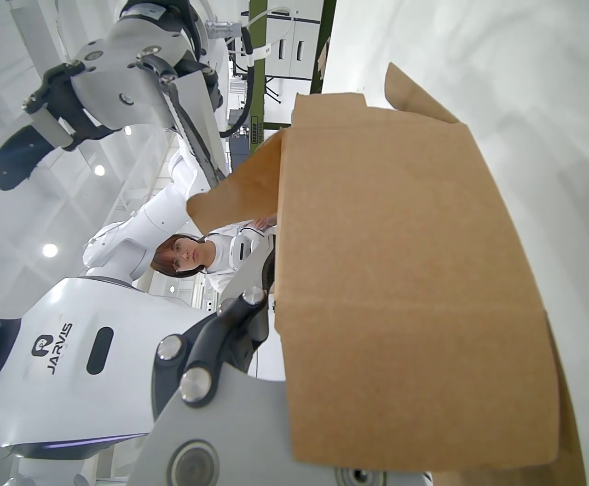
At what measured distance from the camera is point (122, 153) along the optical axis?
4.69 metres

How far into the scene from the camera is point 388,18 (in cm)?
25.7

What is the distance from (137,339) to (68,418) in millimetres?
131

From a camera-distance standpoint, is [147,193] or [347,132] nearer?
[347,132]

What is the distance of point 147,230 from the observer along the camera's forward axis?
465 millimetres

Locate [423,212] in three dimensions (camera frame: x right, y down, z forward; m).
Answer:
(0.042, -0.007, 0.066)

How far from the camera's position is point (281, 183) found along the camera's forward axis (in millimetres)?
80

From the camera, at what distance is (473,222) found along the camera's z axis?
62 mm

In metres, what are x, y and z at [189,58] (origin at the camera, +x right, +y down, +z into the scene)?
(-0.062, -0.110, 0.130)

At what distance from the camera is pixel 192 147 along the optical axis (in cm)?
13.7

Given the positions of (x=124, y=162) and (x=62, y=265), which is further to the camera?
(x=124, y=162)

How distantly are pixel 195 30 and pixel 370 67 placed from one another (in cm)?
26.8

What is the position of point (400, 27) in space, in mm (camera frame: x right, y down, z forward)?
(133, -247, 240)

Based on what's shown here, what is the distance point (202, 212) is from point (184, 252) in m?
0.83

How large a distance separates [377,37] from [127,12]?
11.98 inches

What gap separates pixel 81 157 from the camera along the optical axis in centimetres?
373.8

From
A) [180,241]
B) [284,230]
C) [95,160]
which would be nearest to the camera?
[284,230]

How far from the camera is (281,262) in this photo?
0.06 metres

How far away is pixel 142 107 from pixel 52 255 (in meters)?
4.76

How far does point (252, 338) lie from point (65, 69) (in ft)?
0.58

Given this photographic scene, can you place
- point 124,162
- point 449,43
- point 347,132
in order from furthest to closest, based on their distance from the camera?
point 124,162 > point 449,43 > point 347,132

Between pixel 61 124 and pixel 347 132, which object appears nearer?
pixel 347 132

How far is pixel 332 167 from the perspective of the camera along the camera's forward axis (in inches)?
3.17
